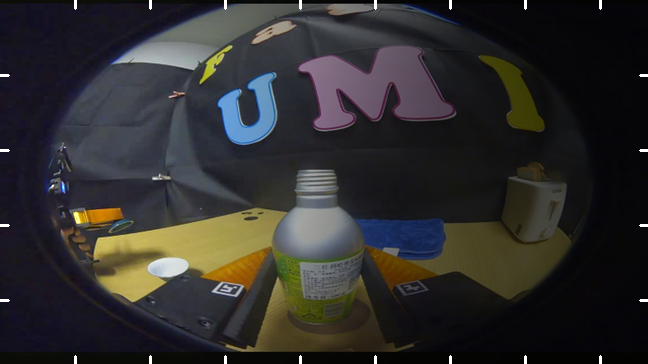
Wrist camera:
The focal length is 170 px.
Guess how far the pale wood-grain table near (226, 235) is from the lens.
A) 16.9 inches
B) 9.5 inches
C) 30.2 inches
A
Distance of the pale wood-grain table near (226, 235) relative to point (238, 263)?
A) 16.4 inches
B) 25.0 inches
A
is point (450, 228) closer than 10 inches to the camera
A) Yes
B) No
B
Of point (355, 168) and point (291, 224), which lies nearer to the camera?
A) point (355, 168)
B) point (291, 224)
B
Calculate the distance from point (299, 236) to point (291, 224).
0.4 inches
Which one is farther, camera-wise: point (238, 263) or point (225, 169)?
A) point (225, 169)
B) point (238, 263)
A
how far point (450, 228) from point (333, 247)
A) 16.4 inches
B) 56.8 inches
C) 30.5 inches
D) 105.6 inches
A
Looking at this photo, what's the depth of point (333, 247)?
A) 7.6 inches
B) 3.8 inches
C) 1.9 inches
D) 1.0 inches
B
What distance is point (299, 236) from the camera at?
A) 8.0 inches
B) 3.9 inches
B
